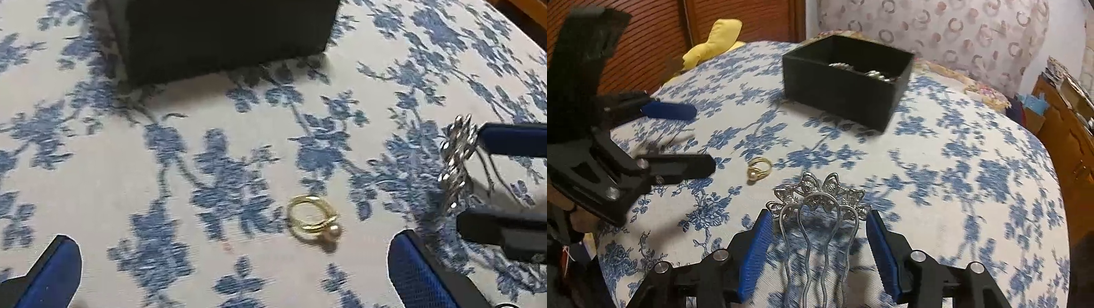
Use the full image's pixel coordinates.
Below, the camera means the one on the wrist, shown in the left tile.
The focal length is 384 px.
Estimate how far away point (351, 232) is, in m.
0.157
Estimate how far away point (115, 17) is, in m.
0.206
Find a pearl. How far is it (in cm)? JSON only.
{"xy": [314, 217], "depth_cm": 16.0}
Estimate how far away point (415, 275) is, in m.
0.090
